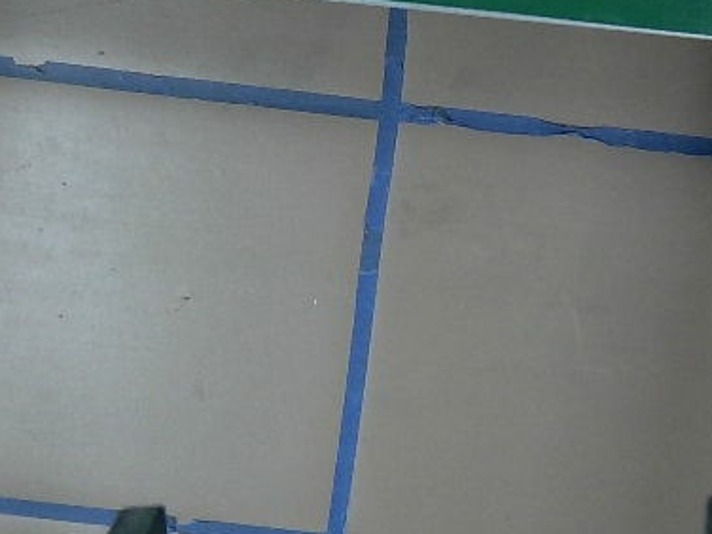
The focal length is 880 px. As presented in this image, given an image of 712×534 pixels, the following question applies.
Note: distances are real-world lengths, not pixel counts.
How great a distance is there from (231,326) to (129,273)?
60 millimetres

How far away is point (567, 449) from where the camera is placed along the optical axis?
476mm

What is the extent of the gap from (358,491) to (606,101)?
0.245 meters

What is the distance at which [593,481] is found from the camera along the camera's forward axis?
480mm

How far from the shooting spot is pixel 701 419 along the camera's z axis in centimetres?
46.9

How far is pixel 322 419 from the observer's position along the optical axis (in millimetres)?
476

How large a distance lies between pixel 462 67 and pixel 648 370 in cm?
18.7

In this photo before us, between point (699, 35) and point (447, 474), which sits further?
point (447, 474)

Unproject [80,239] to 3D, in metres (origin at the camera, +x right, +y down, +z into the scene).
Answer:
(-0.142, -0.014, 0.456)

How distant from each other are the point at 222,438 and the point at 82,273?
0.378 ft

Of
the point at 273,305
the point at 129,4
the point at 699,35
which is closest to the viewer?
the point at 699,35

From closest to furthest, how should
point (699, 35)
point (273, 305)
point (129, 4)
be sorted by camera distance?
point (699, 35) < point (129, 4) < point (273, 305)

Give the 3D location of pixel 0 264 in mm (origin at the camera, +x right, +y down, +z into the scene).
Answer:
(-185, -2, 460)

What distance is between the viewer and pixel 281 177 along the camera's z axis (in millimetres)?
444

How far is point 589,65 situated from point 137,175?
234 millimetres

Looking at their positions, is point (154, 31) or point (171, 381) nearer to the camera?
point (154, 31)

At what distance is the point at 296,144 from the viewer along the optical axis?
0.440m

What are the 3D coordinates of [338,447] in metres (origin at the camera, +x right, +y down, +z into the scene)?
(-0.010, 0.097, 0.480)

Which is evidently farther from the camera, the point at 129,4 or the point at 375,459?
the point at 375,459

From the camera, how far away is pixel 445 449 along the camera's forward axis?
1.569 ft

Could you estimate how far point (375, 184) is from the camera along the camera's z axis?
44.4cm

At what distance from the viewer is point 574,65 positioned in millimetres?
426

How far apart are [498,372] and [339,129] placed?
0.501ft
